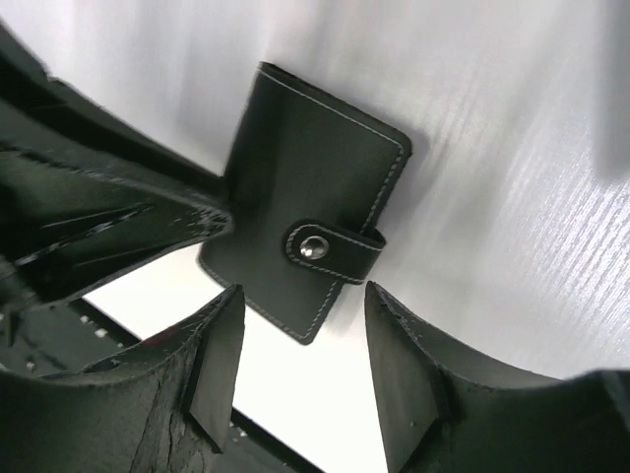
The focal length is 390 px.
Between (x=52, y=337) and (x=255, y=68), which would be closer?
(x=255, y=68)

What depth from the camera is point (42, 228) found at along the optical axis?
13.8 centimetres

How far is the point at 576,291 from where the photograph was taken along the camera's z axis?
0.463 ft

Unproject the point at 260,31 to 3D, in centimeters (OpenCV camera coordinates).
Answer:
(-2.4, -9.3, 17.1)

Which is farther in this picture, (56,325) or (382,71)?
(56,325)

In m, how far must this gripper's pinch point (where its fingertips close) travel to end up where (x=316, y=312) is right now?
0.030

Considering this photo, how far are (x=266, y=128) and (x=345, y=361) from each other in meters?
0.118

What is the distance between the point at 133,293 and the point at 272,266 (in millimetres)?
131

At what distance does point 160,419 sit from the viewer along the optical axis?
0.065m

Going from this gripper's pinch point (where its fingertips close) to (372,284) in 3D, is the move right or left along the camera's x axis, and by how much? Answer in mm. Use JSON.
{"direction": "right", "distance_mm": 26}

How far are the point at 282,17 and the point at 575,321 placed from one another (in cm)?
17.1

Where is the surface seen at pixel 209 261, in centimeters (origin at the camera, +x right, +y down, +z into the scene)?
(-5.4, 1.1, 19.7)

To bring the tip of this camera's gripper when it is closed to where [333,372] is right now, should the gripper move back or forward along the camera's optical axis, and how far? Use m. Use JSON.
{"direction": "forward", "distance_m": 0.051}

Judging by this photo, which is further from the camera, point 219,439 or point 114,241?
point 114,241

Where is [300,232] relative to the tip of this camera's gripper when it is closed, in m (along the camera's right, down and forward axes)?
(-0.002, -0.023, 0.002)

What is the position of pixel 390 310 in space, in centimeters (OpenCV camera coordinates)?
(2.2, 2.1, 11.3)

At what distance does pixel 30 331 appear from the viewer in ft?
1.050

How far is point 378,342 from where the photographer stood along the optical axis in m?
0.124

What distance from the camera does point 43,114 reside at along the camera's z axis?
138 mm

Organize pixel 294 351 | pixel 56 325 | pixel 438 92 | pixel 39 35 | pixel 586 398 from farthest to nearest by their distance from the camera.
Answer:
1. pixel 56 325
2. pixel 39 35
3. pixel 294 351
4. pixel 438 92
5. pixel 586 398

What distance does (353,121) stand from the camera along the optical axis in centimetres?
14.8

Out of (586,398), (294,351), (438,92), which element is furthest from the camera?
(294,351)

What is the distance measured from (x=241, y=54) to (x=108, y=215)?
0.095m

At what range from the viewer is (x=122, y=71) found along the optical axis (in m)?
0.213

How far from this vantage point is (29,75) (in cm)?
13.2

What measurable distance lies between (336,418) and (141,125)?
0.195 m
